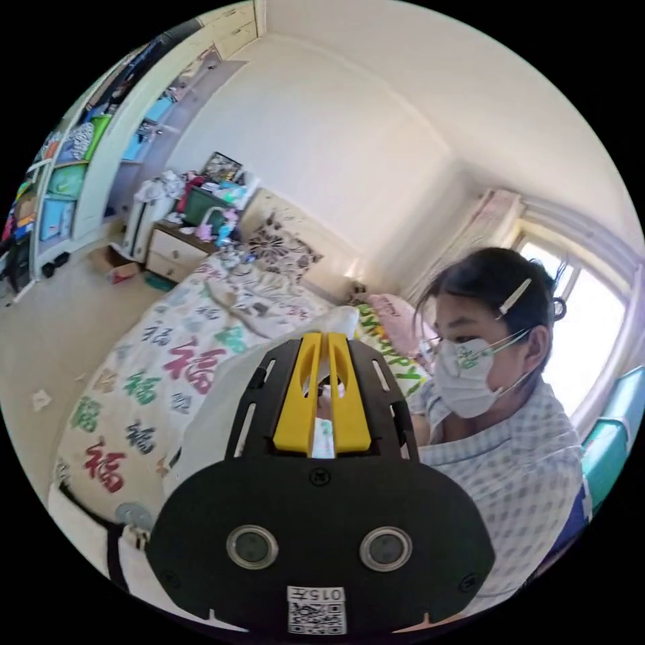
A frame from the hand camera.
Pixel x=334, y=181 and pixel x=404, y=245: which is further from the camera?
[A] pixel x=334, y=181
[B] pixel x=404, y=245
B
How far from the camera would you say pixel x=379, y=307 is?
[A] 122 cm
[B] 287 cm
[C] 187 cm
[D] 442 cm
C
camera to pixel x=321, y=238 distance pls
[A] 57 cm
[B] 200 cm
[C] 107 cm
B
